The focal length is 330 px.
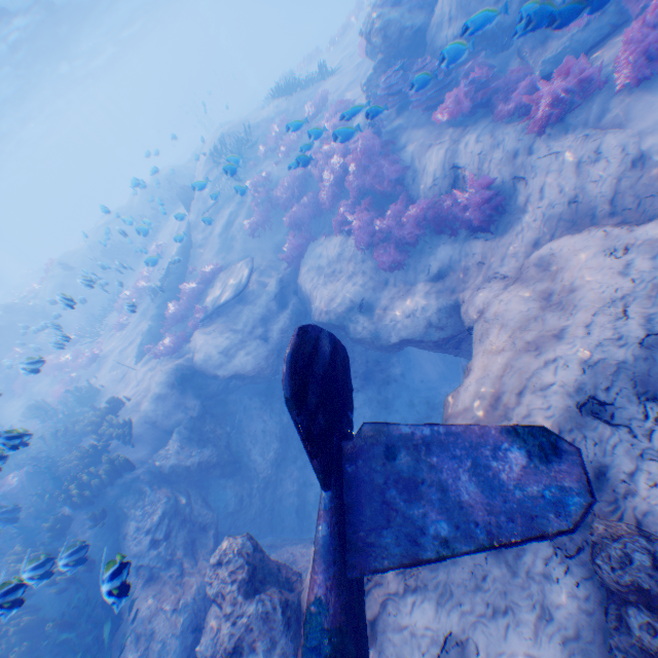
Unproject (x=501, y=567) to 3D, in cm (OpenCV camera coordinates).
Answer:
(206, 285, 394)

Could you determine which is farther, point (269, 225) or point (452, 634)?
point (269, 225)

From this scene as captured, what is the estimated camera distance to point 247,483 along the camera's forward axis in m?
11.1

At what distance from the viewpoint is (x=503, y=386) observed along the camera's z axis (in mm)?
5043

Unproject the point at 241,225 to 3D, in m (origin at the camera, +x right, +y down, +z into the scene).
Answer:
(-4.16, -4.89, 15.57)

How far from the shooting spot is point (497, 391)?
200 inches

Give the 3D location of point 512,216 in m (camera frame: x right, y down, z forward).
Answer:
(4.37, -2.68, 7.83)

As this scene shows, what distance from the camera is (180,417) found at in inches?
435

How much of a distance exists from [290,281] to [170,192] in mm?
17146

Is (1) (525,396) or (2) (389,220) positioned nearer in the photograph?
(1) (525,396)

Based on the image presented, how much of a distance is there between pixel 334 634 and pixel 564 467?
9.14ft

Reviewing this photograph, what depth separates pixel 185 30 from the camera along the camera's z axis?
7394cm

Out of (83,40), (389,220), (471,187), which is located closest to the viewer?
(471,187)

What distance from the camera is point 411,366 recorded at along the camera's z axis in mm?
15352

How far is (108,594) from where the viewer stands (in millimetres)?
3650

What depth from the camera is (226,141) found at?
18344 mm

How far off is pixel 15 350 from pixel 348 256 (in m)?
21.0

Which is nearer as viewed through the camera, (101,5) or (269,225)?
(269,225)

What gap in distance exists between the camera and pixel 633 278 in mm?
4867

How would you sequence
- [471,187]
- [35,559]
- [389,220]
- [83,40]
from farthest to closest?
1. [83,40]
2. [389,220]
3. [471,187]
4. [35,559]

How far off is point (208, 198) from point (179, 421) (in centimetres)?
1213

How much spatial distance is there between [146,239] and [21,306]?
951cm

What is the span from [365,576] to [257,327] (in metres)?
9.01
